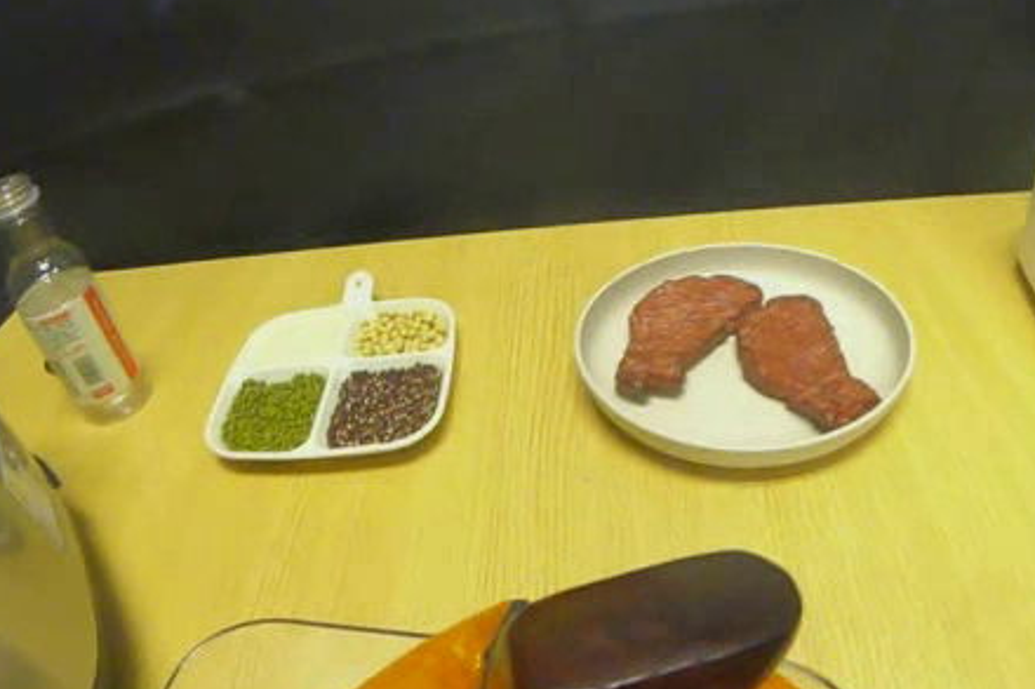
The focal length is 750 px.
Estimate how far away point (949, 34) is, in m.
0.69
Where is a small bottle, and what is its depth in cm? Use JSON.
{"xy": [57, 297], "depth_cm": 42.4}
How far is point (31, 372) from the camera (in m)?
0.57
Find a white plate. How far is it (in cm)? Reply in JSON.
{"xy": [725, 426], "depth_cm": 42.8}
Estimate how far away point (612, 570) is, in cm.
35.2
